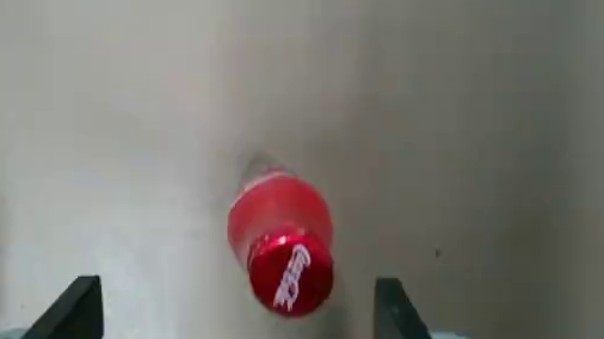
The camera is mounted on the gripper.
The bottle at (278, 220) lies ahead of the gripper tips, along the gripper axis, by 10 millimeters.
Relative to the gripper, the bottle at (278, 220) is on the right.
